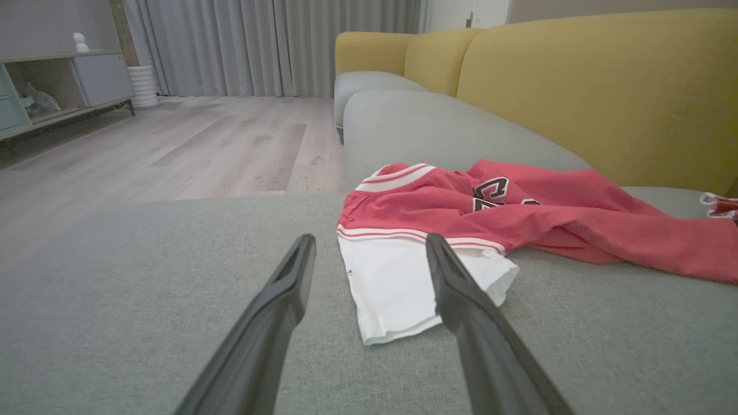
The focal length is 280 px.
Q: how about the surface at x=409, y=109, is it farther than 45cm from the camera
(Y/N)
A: Y
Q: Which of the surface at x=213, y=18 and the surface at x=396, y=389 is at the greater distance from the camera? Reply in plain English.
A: Given the surface at x=213, y=18 and the surface at x=396, y=389, the farther one from the lens is the surface at x=213, y=18.
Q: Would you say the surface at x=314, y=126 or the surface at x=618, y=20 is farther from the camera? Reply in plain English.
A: From the camera's viewpoint, the farther of the surface at x=314, y=126 and the surface at x=618, y=20 is the surface at x=314, y=126.
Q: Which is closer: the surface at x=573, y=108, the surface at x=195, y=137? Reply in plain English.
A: Checking the surface at x=573, y=108 against the surface at x=195, y=137, the one with less depth is the surface at x=573, y=108.
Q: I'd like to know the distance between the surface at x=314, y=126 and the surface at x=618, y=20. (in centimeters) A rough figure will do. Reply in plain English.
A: The surface at x=618, y=20 lies at a distance from the surface at x=314, y=126 of about 182cm.
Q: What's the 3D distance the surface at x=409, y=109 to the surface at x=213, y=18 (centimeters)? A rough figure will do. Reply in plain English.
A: The real-world distance between the surface at x=409, y=109 and the surface at x=213, y=18 is approximately 310cm.
